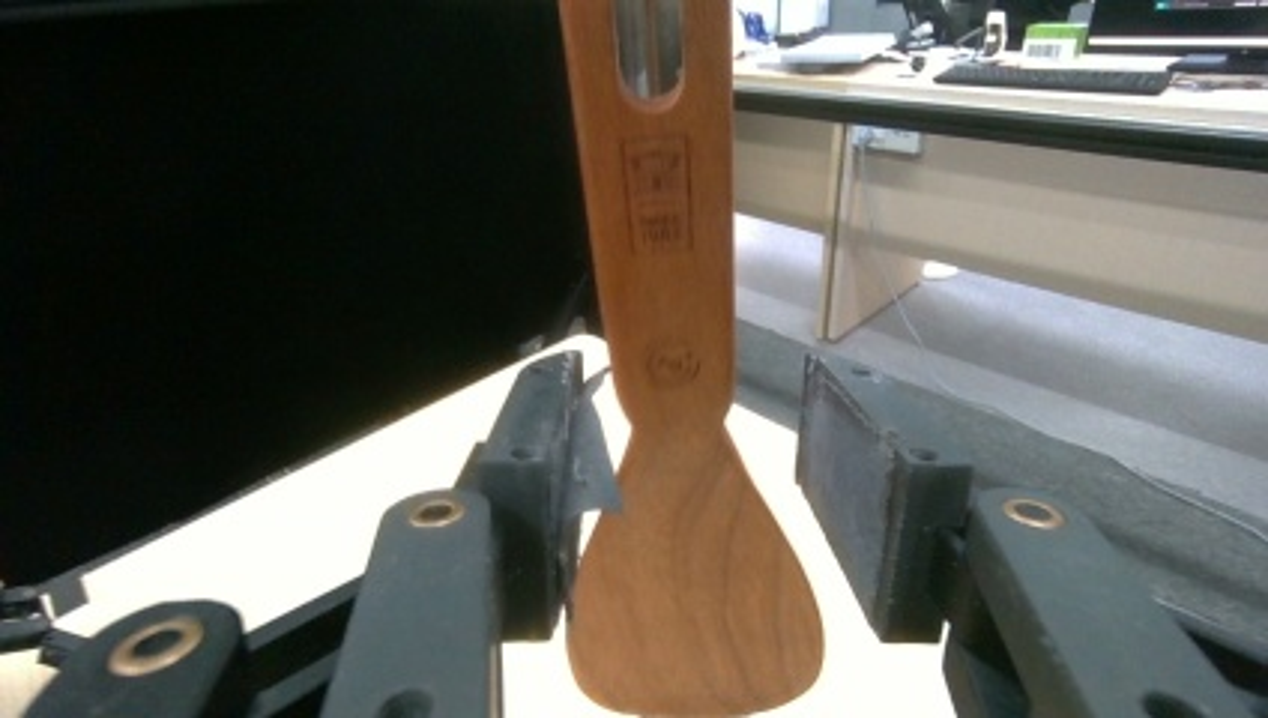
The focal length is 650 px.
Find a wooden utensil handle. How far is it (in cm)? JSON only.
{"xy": [653, 142], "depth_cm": 8.4}
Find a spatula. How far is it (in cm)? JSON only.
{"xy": [692, 629], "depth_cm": 10.4}
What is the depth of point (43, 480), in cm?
62.8
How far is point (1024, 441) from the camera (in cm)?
152.5
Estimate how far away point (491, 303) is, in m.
0.958
